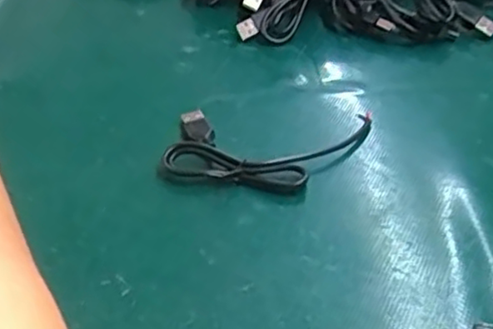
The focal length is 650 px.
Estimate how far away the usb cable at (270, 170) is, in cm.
36.0
